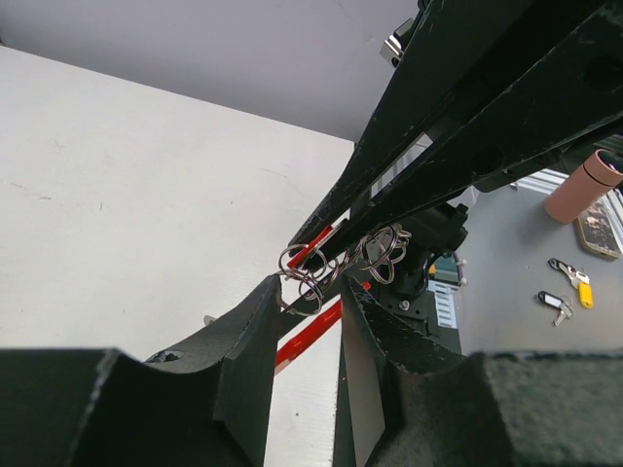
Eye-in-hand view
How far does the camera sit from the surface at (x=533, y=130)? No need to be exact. 4 in
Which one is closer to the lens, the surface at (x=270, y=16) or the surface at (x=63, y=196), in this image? the surface at (x=63, y=196)
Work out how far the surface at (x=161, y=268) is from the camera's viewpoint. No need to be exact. 19 in
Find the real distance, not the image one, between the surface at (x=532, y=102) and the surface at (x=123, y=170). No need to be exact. 23 in
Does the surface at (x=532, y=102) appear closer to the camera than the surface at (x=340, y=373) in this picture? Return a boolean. true
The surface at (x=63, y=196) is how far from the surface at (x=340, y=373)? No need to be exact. 17 in
